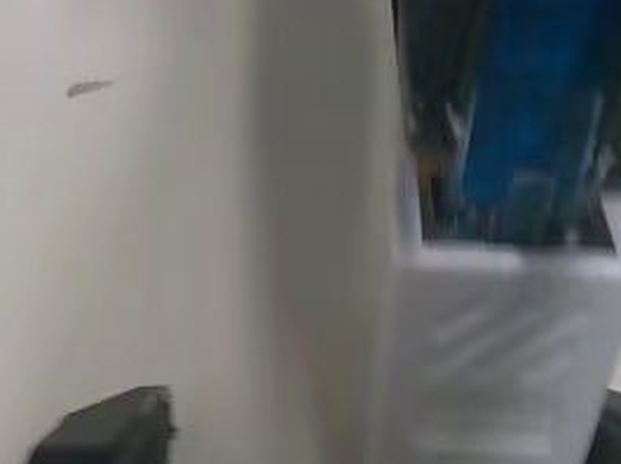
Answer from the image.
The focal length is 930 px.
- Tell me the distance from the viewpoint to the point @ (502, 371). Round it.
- 3 inches
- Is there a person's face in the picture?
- No, there isn't one.
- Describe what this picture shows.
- A blurry close view shows a plain pale surface on the left and, on the right, a white box-like object with blue and dark things above its front edge.
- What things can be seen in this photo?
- A pale surface with a dark mark, a white box-like object, something blue among dark items, and dark pieces at the bottom edge.
